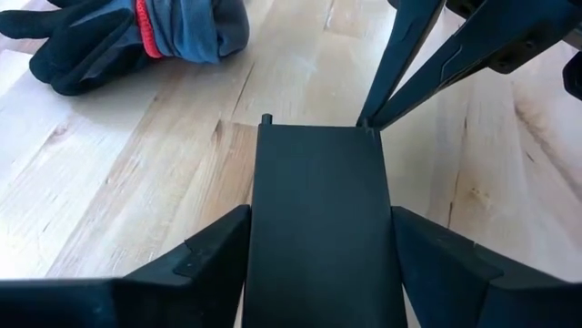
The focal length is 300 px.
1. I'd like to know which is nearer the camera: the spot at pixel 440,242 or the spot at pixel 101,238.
spot at pixel 440,242
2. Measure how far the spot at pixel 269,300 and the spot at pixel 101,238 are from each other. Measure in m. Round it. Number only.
0.11
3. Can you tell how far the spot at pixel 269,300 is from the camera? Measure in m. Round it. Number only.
0.09
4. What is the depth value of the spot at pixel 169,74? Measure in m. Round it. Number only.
0.20
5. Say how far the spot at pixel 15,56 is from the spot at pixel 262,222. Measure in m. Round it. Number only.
0.23
